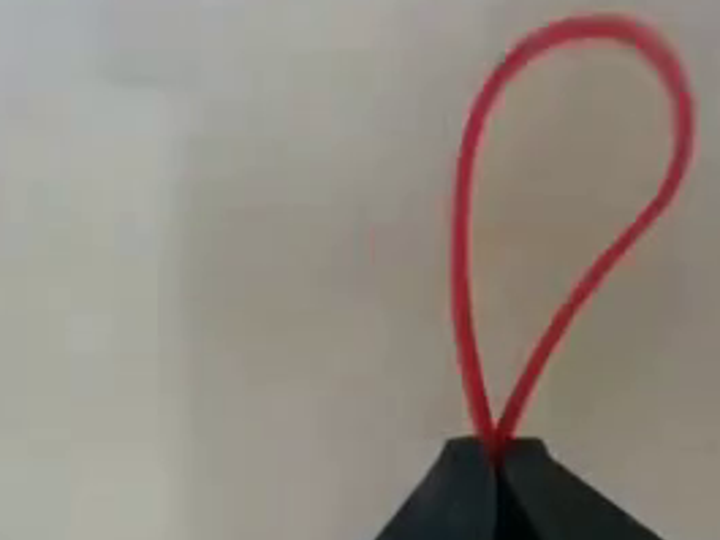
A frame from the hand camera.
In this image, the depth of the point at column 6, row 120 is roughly 5.6 inches.
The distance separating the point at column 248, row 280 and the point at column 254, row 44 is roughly 1.4 inches.
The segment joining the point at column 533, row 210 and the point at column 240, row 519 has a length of 2.8 inches.
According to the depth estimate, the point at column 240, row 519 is 5.7 inches from the camera.
